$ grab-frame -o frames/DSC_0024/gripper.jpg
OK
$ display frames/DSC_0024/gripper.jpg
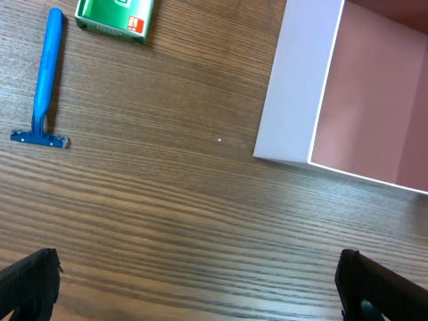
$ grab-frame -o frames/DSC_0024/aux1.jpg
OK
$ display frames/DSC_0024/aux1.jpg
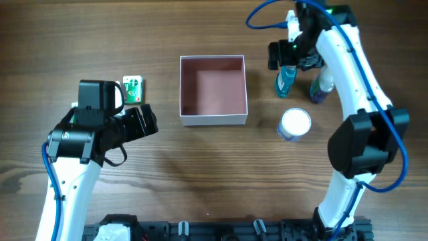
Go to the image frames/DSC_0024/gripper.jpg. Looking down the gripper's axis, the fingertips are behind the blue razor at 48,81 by 6.7 inches.
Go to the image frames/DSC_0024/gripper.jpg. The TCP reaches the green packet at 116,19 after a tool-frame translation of 2.6 inches to the left, 2.9 inches up and 7.4 inches forward.
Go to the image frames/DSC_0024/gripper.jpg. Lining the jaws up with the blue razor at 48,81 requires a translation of 4.8 inches to the left and 1.1 inches up.
